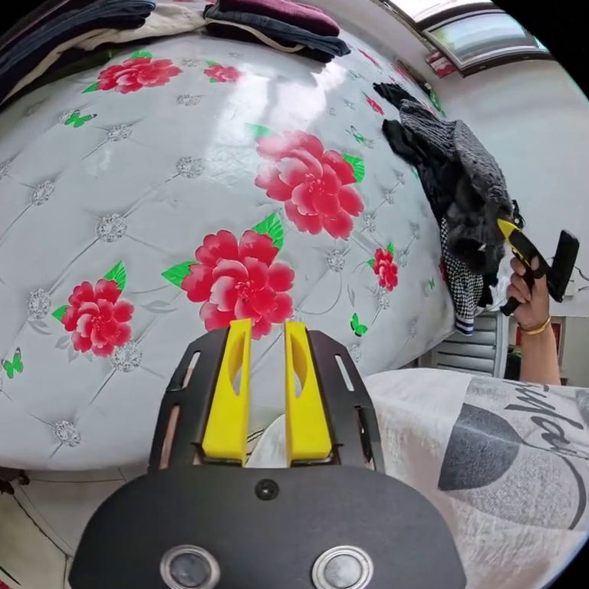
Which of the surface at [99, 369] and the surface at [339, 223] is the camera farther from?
surface at [339, 223]
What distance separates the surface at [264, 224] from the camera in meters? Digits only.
0.292
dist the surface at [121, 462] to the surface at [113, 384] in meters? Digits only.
0.111
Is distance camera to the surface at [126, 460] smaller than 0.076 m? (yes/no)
No
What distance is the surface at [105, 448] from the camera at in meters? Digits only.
0.153
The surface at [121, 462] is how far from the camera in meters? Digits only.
0.159
